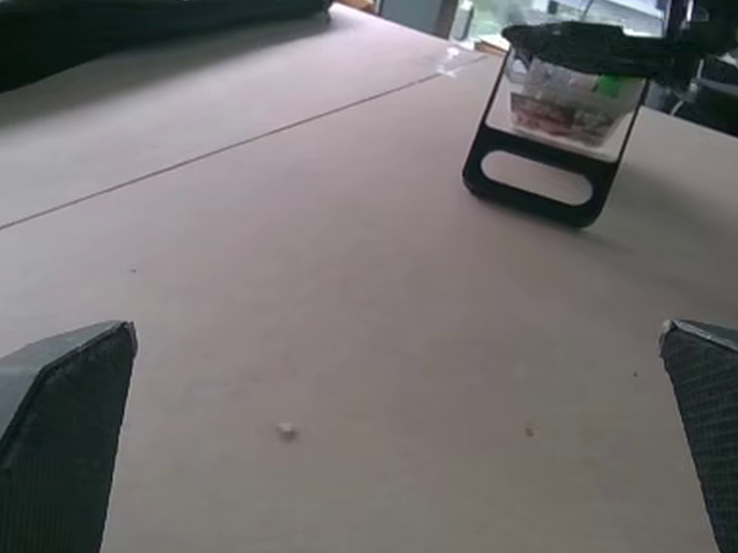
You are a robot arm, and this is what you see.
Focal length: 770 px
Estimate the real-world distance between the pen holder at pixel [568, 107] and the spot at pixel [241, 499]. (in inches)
Around 10.1 in
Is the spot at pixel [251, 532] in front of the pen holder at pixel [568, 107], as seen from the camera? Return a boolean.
True
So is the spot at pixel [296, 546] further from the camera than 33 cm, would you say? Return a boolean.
False
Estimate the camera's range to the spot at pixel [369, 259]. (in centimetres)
Around 32.7 cm
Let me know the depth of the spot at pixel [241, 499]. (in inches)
Around 7.9 in
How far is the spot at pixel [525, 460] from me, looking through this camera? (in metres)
Around 0.235 m
